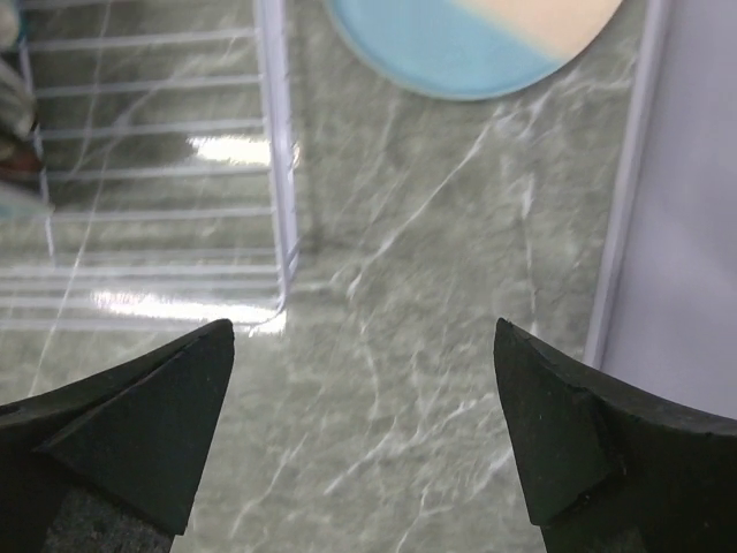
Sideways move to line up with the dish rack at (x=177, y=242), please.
154 mm left, more or less.

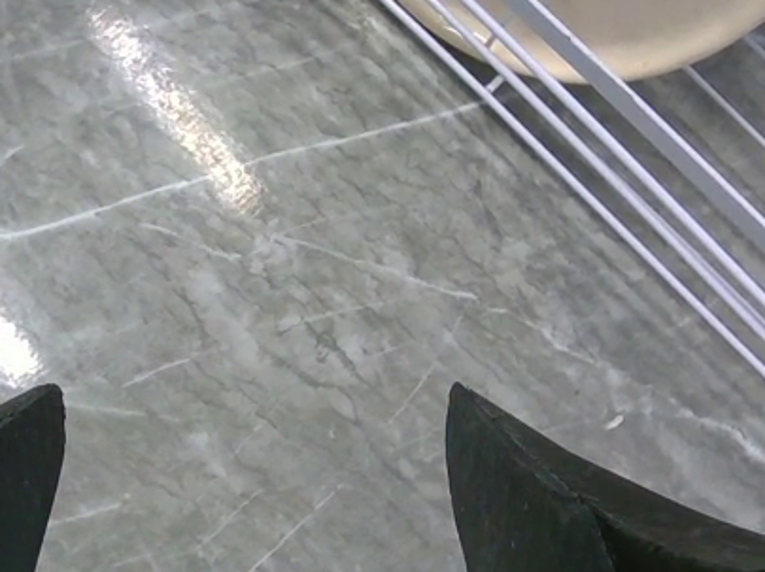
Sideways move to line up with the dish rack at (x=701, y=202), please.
199 mm right, more or less.

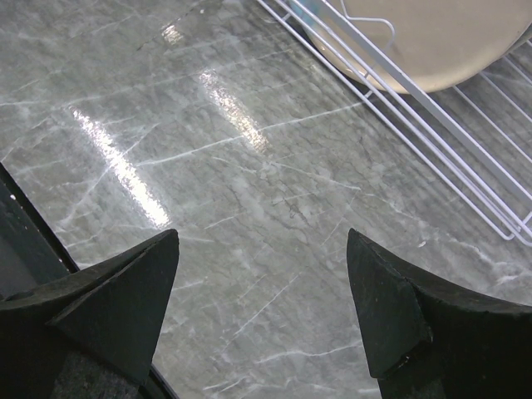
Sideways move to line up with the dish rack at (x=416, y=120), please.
139 mm right, more or less.

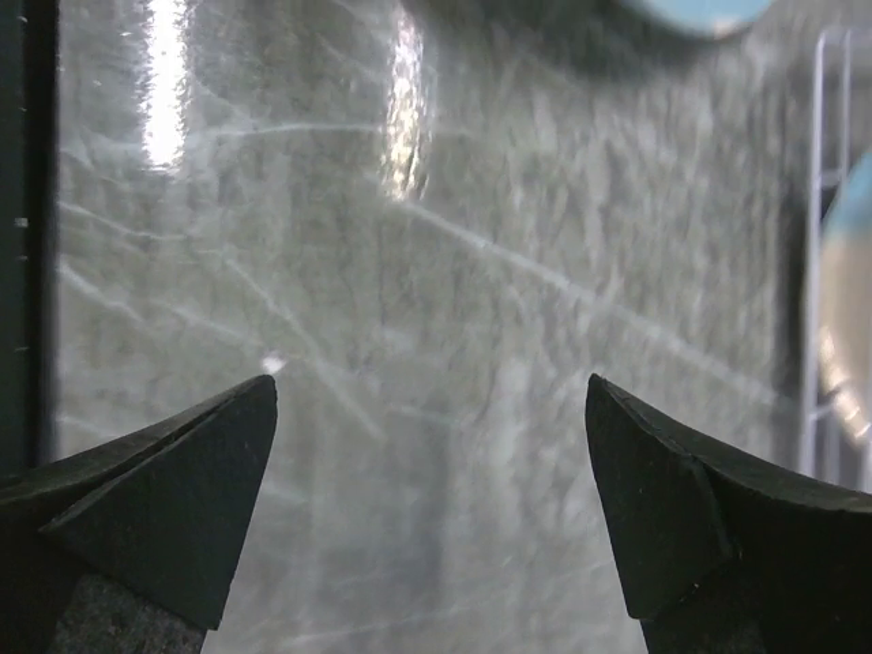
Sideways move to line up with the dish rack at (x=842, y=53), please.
204 mm right, more or less.

